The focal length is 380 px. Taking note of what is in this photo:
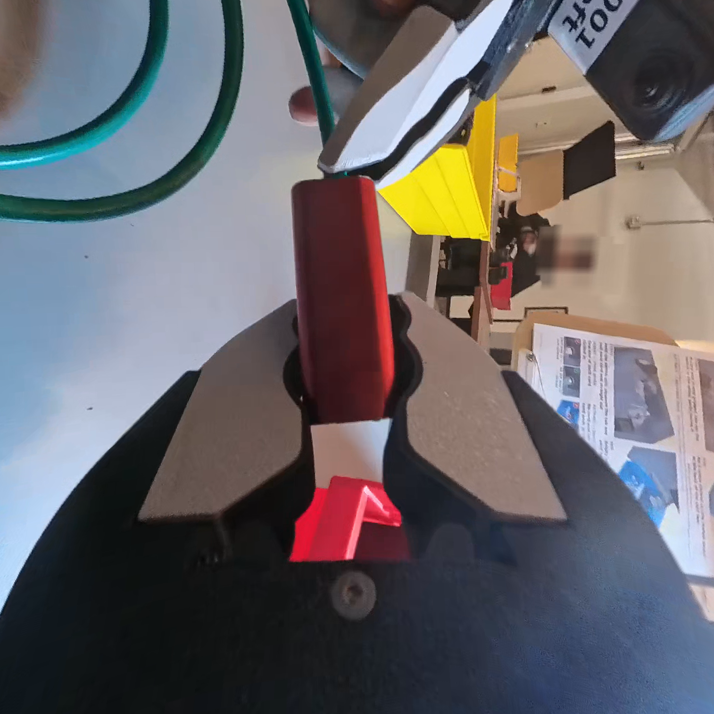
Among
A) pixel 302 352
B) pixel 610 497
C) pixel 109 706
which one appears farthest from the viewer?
pixel 302 352

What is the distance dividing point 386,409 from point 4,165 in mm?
122

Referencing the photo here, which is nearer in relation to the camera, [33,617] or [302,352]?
[33,617]

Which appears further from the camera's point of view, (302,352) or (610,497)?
(302,352)

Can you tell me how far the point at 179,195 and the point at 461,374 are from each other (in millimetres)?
148

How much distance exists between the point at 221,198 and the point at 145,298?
6.8 cm

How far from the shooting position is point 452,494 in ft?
0.223

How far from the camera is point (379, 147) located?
119 mm

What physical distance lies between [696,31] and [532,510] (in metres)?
0.188

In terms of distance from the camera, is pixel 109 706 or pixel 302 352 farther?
pixel 302 352

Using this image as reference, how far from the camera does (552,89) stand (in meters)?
4.332

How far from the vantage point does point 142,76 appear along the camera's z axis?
118 mm

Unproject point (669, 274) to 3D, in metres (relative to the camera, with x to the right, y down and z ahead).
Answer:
(3.419, -0.947, 4.127)

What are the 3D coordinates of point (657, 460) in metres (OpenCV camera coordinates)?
(0.387, 0.127, 0.508)

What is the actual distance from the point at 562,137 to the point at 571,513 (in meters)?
6.135

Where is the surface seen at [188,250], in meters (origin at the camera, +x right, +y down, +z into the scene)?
(-0.079, -0.051, 0.172)

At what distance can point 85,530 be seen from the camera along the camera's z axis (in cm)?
6.3

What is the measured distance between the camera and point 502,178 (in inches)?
82.15

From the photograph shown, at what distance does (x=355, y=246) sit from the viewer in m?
0.092

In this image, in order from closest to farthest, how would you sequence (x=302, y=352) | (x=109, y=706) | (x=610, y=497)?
(x=109, y=706), (x=610, y=497), (x=302, y=352)

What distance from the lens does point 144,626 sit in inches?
1.94

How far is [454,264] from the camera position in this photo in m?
2.004

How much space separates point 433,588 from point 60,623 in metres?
0.049
